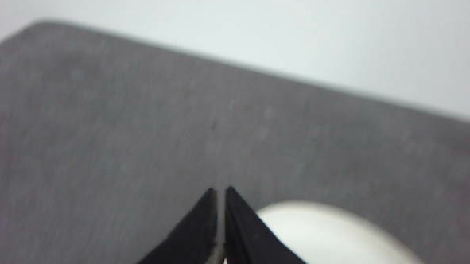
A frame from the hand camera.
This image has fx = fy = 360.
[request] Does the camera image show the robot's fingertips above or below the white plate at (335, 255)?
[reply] above
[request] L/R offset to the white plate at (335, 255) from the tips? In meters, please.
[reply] 0.113 m right
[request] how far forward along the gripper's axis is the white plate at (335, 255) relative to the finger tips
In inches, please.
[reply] 7.3 in
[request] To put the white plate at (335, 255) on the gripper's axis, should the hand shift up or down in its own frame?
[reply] down
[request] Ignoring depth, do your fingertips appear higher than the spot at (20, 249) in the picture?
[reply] yes
